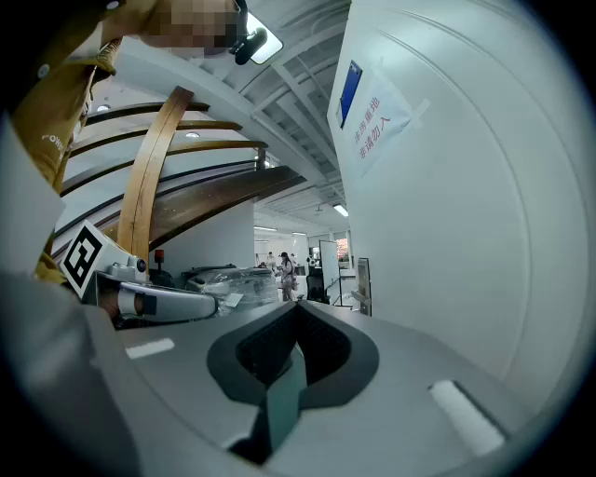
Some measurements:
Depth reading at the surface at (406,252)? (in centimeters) 29.7cm
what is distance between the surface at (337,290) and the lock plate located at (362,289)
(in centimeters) 284.2cm
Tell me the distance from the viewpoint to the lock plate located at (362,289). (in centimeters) 51.6cm
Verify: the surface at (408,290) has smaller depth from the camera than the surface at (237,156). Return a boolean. True
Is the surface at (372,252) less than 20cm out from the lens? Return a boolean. False
